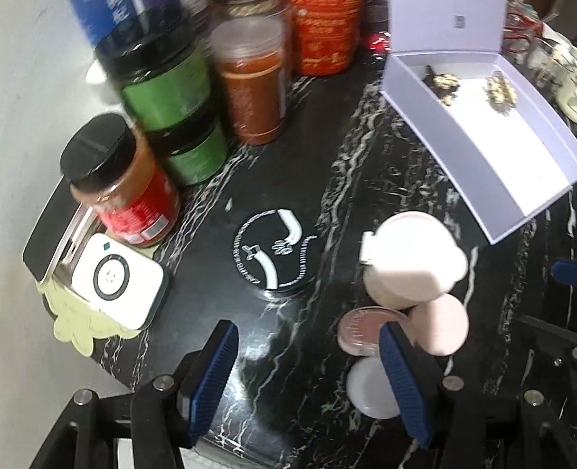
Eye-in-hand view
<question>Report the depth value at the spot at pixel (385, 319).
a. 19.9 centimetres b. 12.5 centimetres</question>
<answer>a.</answer>
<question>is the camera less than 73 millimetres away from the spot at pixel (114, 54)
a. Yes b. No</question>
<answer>b.</answer>
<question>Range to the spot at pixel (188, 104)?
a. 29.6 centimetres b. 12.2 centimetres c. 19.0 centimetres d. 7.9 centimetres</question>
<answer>c.</answer>
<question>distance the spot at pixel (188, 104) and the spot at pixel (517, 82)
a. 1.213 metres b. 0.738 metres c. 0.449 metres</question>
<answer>c.</answer>
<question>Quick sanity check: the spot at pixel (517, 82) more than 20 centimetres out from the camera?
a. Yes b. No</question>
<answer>a.</answer>
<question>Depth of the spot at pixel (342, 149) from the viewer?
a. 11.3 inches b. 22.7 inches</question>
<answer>a.</answer>
